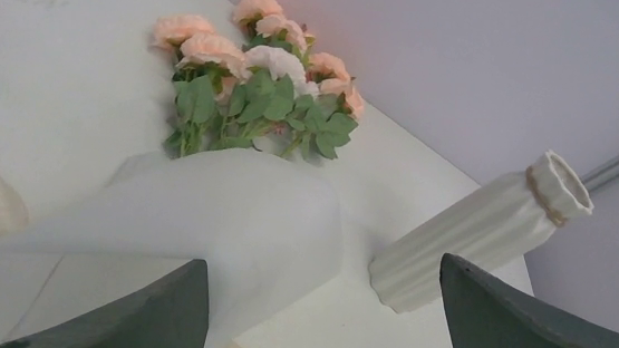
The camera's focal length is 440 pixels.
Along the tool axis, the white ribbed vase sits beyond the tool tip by 17.3 centimeters.
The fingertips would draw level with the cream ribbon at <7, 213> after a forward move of 11.5 centimeters.
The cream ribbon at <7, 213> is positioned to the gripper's left.
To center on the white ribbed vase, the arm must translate right.
